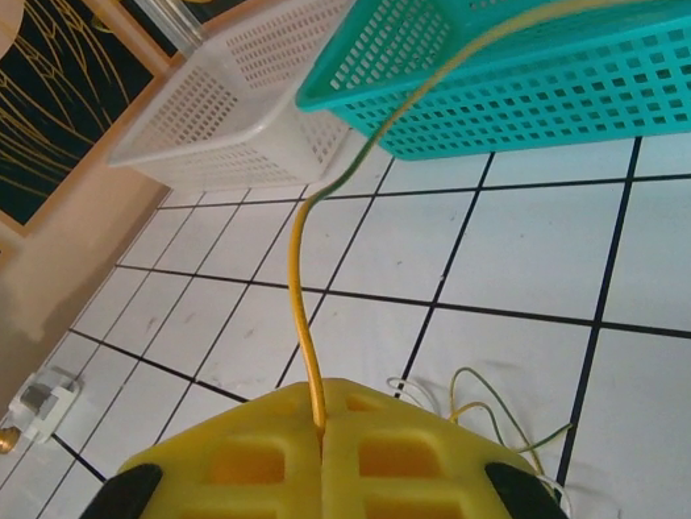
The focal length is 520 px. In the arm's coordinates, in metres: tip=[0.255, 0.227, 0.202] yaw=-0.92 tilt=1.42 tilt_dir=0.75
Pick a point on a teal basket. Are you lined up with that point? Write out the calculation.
Teal basket: pixel (571, 54)
Going straight down, the gripper lands: below the image
Gap right in the image ≈ 0.107 m
Gap up in the image ≈ 0.220 m
Image right, in the arm's axes = (cos(yaw), sin(yaw)) = (cos(-0.92), sin(-0.92)) = (0.606, -0.796)
Image up, in the arm's axes = (-sin(yaw), cos(yaw)) = (0.796, 0.606)
Move = gap right · image right + gap up · image up = 0.107 · (0.606, -0.796) + 0.220 · (0.796, 0.606) = (0.240, 0.048) m
New position = tip + move = (0.255, 0.227) + (0.240, 0.048) = (0.495, 0.275) m
Length of the move = √(0.240² + 0.048²) = 0.245 m
Lined up (within 0.02 m)? 0.245 ≥ 0.02, so no
